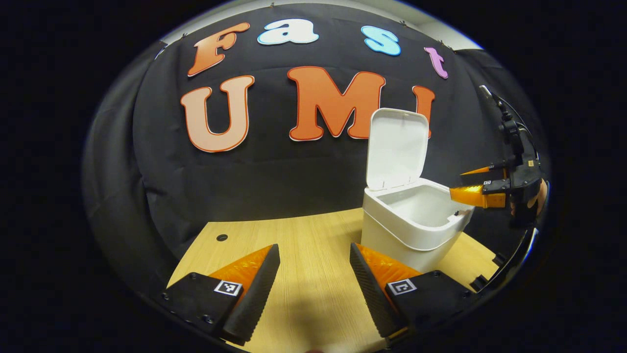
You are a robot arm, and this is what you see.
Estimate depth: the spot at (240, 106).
45.3 cm
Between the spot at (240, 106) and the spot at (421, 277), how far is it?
61.7 cm
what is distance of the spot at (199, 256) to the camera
40.6 cm
